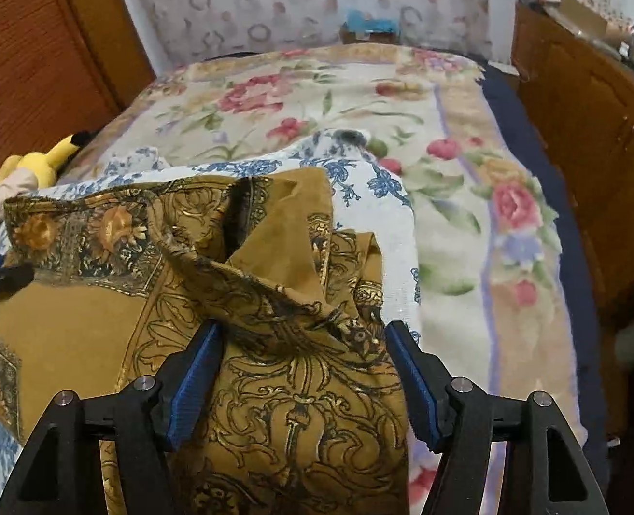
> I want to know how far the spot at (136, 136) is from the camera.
Approx. 77.3 cm.
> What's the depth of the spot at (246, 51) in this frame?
Approx. 155.9 cm.
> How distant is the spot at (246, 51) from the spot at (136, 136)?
Approx. 124.1 cm.
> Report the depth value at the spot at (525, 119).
Approx. 63.8 cm.
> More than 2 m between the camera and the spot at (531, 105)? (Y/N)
N.
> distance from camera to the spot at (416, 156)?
Approx. 57.2 cm.
